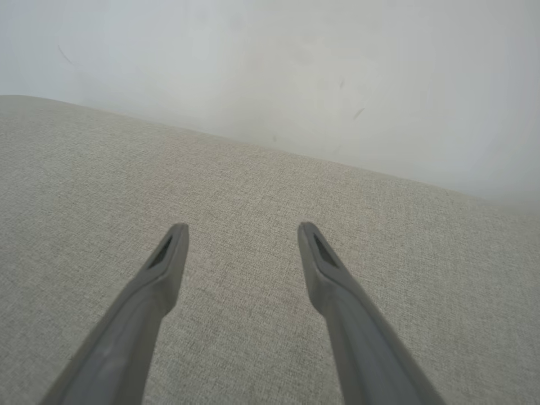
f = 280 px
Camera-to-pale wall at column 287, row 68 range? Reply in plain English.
Estimated at 38.9 cm.
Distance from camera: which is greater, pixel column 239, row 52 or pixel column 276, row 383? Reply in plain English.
Pixel column 239, row 52 is deeper.
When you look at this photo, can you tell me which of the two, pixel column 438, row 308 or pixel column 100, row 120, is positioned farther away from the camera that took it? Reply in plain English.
Pixel column 100, row 120 sits farther back.
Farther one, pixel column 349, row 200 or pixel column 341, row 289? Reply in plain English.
My answer is pixel column 349, row 200.
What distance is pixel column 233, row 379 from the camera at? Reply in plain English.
Its depth is about 12.2 cm.
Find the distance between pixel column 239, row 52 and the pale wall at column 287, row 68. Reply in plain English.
Close to 7.2 cm.
